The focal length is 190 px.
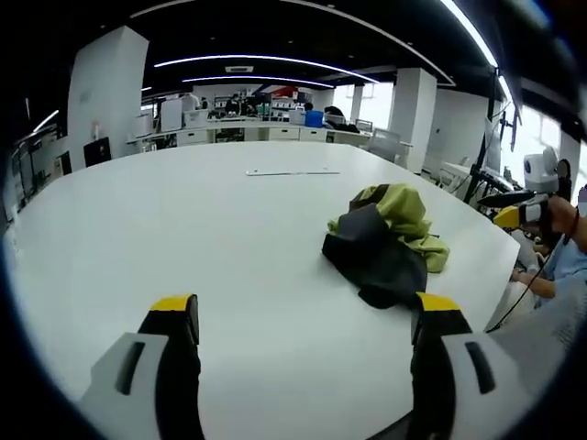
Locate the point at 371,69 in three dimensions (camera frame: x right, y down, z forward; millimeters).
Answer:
(1993, -4271, 4135)

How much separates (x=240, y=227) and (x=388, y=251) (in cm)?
22.3

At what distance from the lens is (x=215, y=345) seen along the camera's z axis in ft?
0.44

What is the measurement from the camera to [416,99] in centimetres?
318.6

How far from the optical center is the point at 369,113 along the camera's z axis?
5.18 meters

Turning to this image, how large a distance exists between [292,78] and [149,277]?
23.889ft

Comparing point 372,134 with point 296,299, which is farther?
point 372,134

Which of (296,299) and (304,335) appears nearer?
(304,335)

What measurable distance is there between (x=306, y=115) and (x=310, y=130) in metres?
0.34

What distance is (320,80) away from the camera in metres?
5.80

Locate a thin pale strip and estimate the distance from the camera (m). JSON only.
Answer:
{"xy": [292, 172], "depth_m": 0.564}

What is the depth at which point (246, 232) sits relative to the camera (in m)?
0.29

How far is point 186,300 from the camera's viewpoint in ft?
0.27

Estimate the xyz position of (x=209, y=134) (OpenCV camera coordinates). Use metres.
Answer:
(-1.136, -1.013, 2.032)

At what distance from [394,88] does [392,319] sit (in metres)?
5.91

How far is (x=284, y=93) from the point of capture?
18.023ft

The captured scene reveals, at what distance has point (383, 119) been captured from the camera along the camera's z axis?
15.285 ft

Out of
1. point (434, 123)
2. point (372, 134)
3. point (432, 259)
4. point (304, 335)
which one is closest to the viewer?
point (304, 335)
